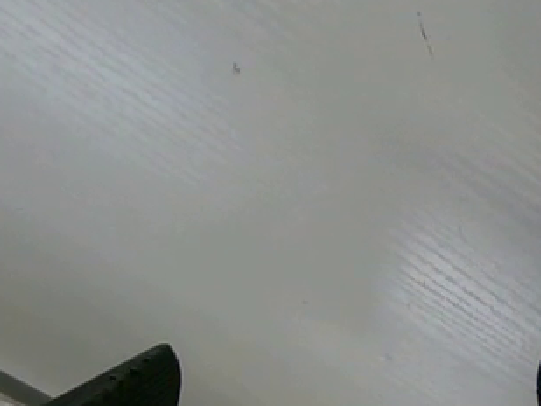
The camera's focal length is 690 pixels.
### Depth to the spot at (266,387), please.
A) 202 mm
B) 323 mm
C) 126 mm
B

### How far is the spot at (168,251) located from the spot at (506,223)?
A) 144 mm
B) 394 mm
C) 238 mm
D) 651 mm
A

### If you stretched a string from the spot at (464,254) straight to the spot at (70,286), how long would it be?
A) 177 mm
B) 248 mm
A

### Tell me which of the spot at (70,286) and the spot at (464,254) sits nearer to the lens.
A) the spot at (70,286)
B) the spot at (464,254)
B

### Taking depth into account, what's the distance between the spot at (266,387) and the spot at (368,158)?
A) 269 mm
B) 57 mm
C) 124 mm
C

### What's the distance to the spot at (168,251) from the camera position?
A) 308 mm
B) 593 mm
A

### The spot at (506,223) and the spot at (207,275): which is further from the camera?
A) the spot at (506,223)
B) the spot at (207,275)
B

